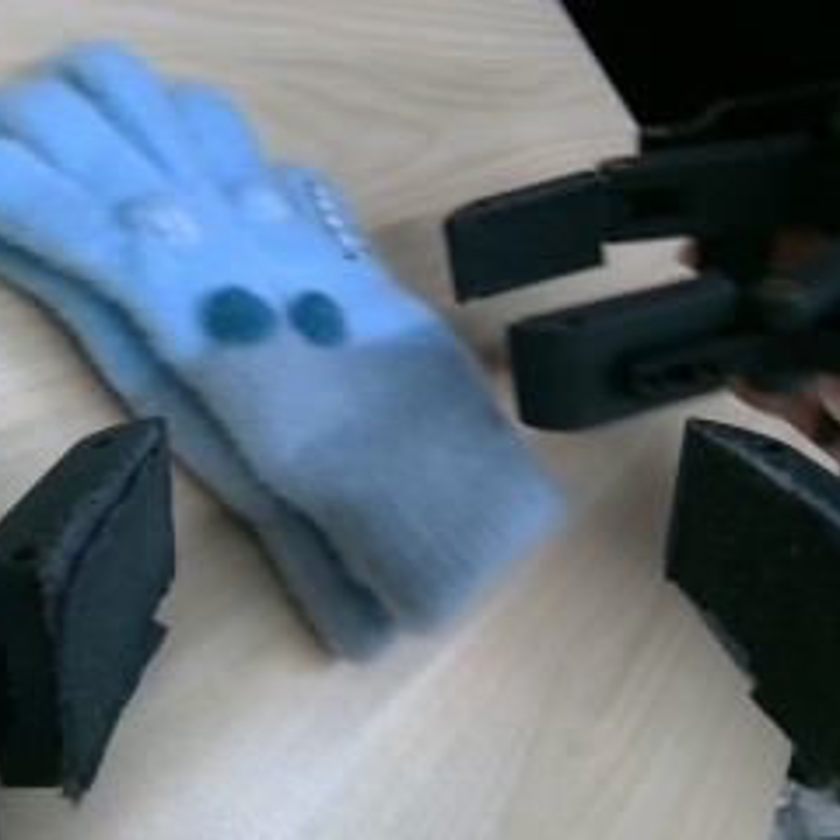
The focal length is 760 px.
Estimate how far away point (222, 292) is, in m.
0.136
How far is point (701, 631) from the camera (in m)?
0.240
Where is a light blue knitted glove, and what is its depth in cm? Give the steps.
Pixel: (113, 183)
Endpoints: (11, 88), (503, 566)
Apparent span = √((503 - 11)² + (566 - 88)²) = 686 px
Real span ≈ 13.0 cm
Depth = focal length × real span / apparent span = 760 × 13.0 / 686 = 14.4 cm
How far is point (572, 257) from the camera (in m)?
0.192
